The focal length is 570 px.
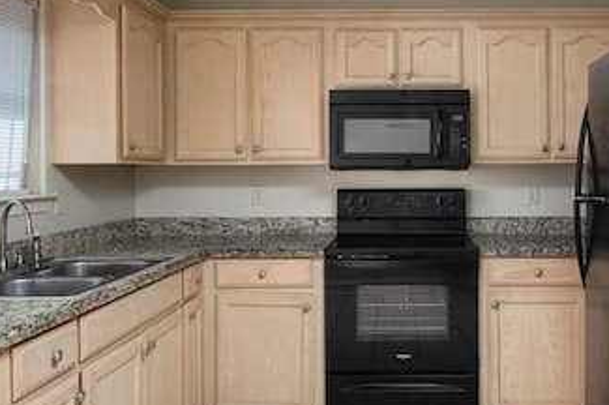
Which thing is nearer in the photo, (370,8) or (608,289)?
(608,289)

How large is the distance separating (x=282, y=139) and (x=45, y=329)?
174 centimetres

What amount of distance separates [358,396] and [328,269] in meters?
0.63

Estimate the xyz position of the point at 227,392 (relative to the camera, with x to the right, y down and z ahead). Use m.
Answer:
(-0.35, 0.93, 2.97)

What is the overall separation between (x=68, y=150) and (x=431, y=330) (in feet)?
6.27

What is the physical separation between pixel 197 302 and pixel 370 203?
108 centimetres

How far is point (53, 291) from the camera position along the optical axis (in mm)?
2337

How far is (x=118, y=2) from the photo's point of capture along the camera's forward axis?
277 cm

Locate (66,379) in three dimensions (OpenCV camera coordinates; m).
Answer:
(-0.66, 0.50, 1.80)

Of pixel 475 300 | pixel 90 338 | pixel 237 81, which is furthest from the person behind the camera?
pixel 237 81

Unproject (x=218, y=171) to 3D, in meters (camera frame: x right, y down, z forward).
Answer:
(-0.49, -0.19, 3.54)

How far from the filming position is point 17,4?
2651 mm

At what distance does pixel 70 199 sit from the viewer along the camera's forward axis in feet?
9.88

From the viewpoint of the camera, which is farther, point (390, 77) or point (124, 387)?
point (390, 77)

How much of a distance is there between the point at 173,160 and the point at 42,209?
2.34 feet

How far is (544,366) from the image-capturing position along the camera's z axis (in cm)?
269

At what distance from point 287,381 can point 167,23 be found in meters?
1.99

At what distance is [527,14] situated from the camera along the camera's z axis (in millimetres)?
2869

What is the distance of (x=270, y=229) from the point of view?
348 centimetres

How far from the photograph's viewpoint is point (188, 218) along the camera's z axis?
3578mm

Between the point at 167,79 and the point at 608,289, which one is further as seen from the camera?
the point at 167,79

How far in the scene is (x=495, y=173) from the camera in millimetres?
3221

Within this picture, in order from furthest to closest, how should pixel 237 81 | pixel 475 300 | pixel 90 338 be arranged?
pixel 237 81 > pixel 475 300 > pixel 90 338
